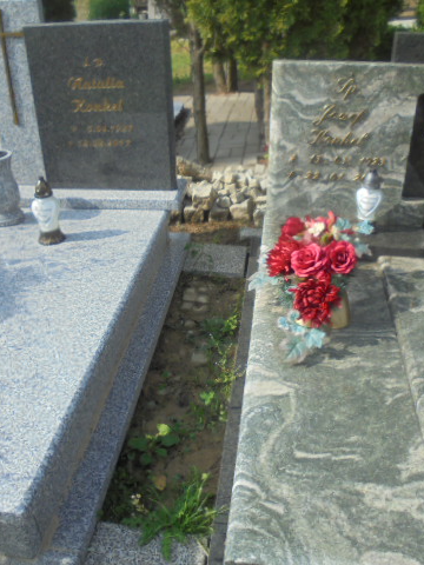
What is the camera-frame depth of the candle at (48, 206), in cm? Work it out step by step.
Opposite edges: (39, 177), (52, 245)
Physical size across the view ≈ 28.6 cm
Apparent size = √((52 − 39)² + (245 − 177)²) = 69 px
Focal length ≈ 570 px
Depth = focal length × physical size / apparent size = 570 × 28.6 / 69 = 236.3 cm
